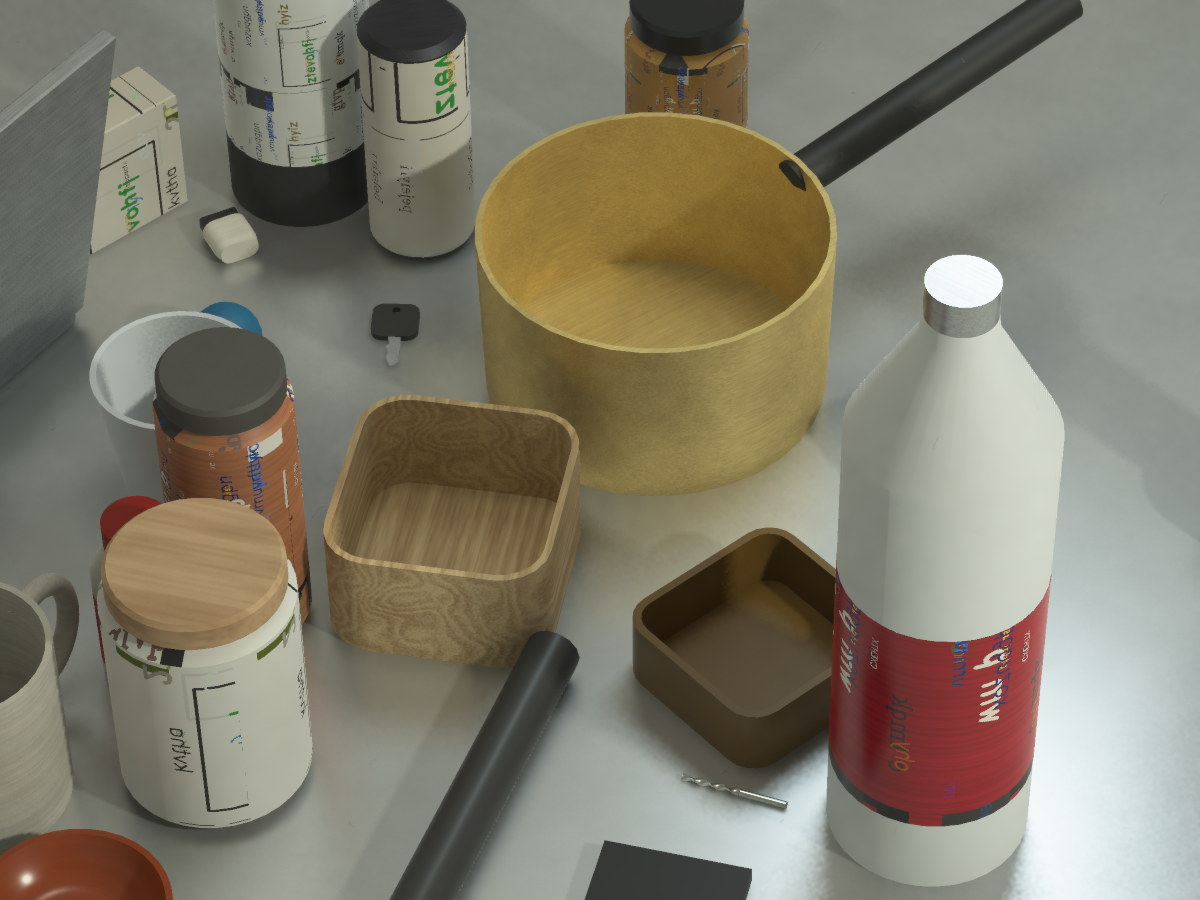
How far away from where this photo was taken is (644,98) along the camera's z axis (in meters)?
2.01

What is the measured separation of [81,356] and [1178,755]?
573 mm

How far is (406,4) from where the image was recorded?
6.417 feet

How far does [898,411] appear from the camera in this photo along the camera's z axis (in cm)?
157.2

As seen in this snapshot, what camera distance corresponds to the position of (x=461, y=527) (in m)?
1.89

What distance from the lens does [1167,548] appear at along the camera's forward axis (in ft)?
6.16

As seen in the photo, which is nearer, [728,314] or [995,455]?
[995,455]

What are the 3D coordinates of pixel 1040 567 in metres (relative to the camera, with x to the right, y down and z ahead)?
(0.177, 0.047, 1.624)

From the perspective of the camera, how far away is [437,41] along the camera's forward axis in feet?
6.35

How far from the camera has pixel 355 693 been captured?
5.966ft

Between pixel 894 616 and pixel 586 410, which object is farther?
pixel 586 410

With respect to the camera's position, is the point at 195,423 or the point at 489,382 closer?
the point at 195,423

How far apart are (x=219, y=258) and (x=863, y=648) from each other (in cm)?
50.7

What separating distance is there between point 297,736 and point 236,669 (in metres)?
0.07

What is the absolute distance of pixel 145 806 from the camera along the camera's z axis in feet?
5.78

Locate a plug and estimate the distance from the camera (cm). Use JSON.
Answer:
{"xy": [229, 235], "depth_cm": 201.9}

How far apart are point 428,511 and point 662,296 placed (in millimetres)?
184

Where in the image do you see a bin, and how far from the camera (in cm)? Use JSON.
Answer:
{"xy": [452, 529], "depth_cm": 188.7}

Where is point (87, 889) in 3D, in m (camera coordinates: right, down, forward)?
(-0.220, 0.188, 1.734)
